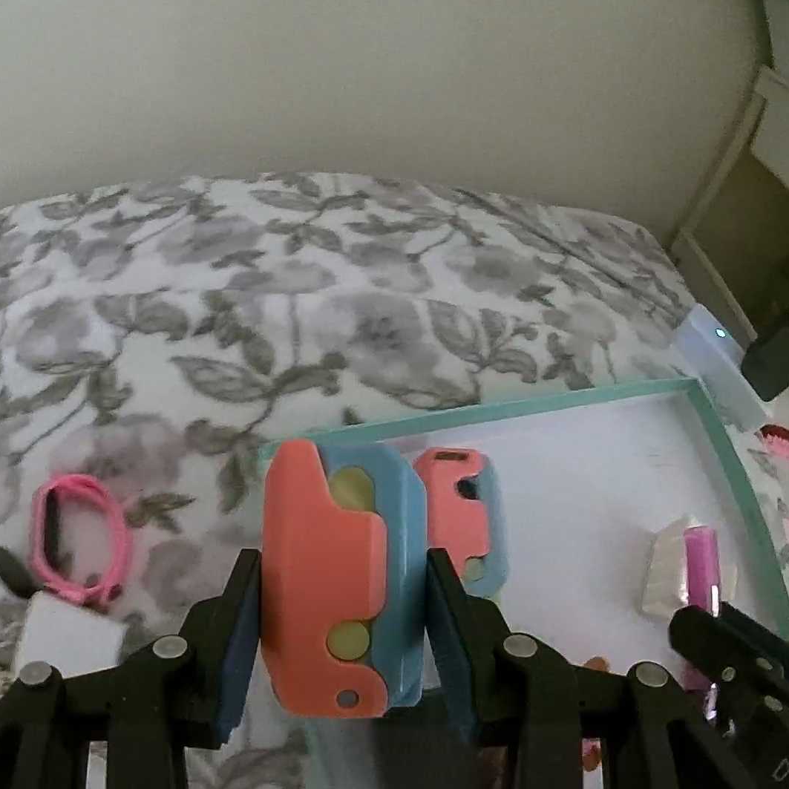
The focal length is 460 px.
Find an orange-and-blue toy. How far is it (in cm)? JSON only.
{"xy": [342, 569], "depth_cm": 10.1}
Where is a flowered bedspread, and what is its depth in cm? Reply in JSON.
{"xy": [128, 335], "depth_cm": 25.4}
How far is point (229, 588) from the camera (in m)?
0.10
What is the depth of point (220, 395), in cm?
23.8
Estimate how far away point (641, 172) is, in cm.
37.0
